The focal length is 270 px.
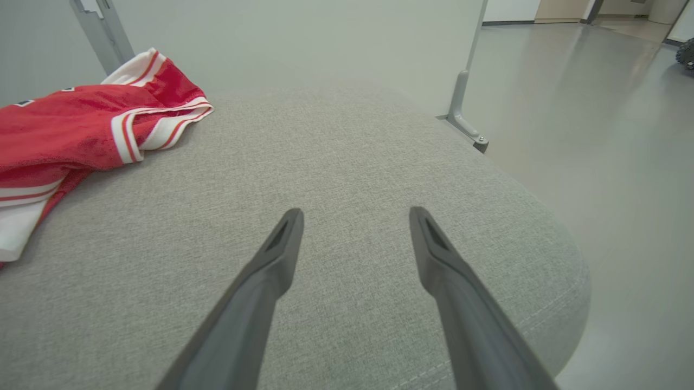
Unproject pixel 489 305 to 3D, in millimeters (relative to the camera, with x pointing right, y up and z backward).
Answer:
(37, -28, -67)

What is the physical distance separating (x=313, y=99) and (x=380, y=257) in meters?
0.282

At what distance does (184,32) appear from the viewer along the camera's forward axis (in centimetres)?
57.1

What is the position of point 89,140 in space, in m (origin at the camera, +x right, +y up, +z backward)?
(-0.224, 0.047, -0.225)

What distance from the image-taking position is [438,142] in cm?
32.4

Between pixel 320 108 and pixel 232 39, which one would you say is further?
pixel 232 39

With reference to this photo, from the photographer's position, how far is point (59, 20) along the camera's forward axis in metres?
0.475

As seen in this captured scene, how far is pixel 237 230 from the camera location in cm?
21.2

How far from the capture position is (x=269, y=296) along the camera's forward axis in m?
0.079

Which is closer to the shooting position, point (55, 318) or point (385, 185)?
point (55, 318)

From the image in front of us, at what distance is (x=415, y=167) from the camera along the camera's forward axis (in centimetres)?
28.3

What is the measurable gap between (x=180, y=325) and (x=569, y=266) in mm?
286

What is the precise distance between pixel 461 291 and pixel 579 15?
189.15 inches

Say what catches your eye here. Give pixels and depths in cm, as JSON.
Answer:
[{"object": "jersey", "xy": [70, 118], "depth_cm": 23.5}]

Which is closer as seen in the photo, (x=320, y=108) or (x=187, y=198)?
(x=187, y=198)

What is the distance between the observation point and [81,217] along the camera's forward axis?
0.212m

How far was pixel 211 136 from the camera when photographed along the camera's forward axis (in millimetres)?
305

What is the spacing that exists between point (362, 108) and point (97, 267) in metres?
0.332
